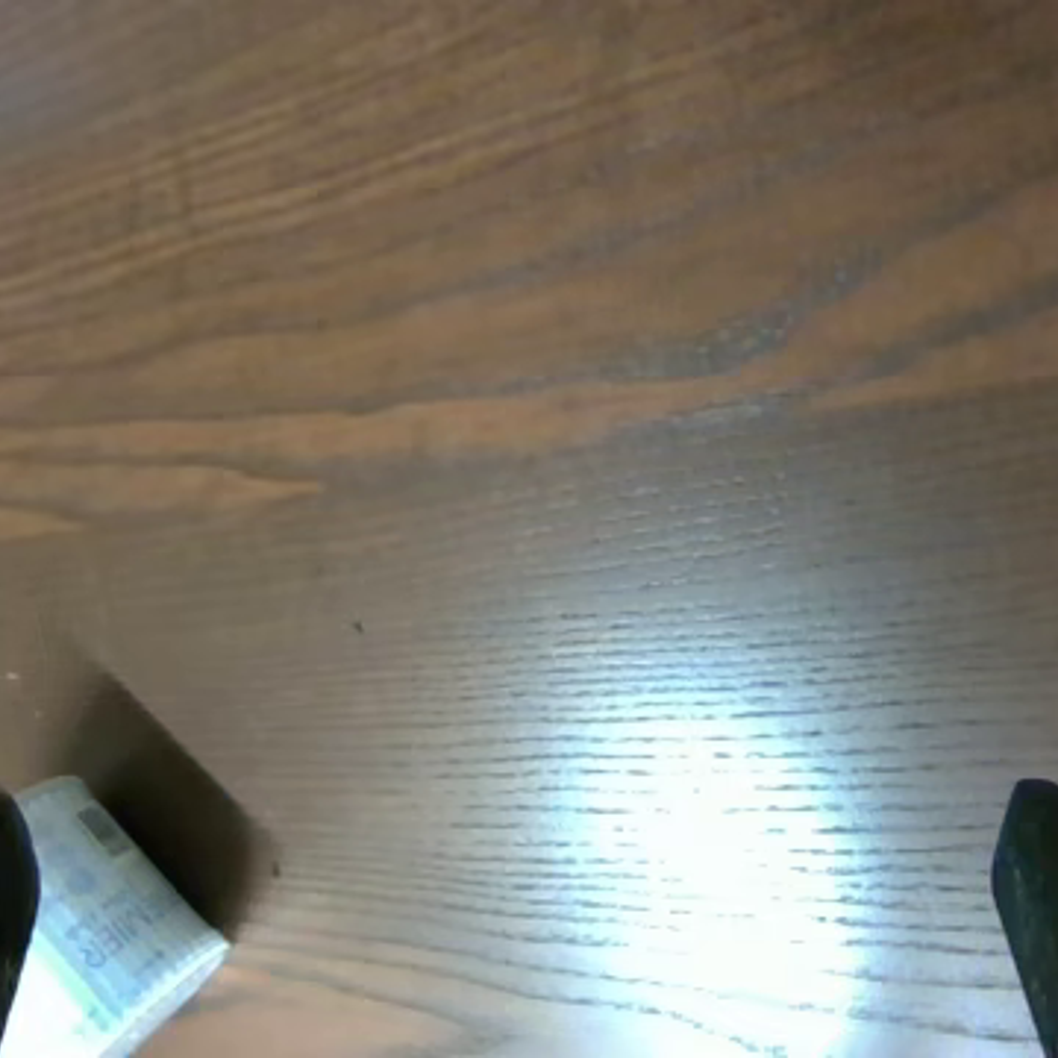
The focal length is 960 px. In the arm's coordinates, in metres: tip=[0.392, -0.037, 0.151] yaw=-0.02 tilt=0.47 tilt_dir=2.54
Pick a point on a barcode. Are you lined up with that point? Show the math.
Barcode: pixel (98, 821)
Where the gripper would land: (751, 563)
Error right in the image: about -0.212 m
Error up in the image: about -0.108 m
Image right, in the arm's axes = (cos(yaw), sin(yaw)) = (cos(-0.02), sin(-0.02)) = (1.000, -0.020)
Image up, in the arm's axes = (-sin(yaw), cos(yaw)) = (0.020, 1.000)
Move = error right * image right + error up * image up = -0.212 * (1.000, -0.020) + (-0.108) * (0.020, 1.000) = (-0.214, -0.104) m
New position = tip + move = (0.392, -0.037) + (-0.214, -0.104) = (0.178, -0.141) m
Distance to move = sqrt((-0.214)^2 + (-0.104)^2) = 0.238 m
Lined up (within 0.02 m)? 0.238 >= 0.02, so no
